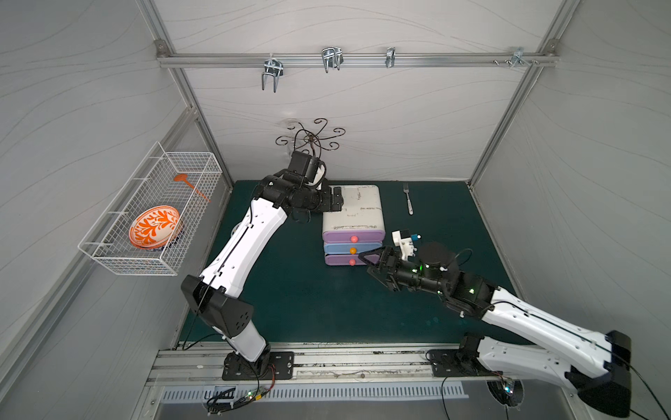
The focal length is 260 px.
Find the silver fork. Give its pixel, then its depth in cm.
(405, 186), 121.8 cm
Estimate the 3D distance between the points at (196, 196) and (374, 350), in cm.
68.1
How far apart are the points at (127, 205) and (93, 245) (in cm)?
11.6
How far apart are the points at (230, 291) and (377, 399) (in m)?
0.554
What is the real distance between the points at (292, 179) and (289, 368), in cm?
55.7
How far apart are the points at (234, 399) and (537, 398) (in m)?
0.835
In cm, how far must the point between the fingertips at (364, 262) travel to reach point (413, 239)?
14.2
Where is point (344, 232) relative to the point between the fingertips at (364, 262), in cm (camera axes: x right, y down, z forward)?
-5.3, -6.6, 12.2
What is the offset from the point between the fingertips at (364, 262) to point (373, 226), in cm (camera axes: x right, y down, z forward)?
4.0, -8.5, 12.2
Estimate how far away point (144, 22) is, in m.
0.731
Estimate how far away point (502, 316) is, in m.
0.474
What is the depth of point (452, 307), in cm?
51.7
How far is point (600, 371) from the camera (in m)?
0.408
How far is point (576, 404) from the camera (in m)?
0.700
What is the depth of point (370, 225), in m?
0.797
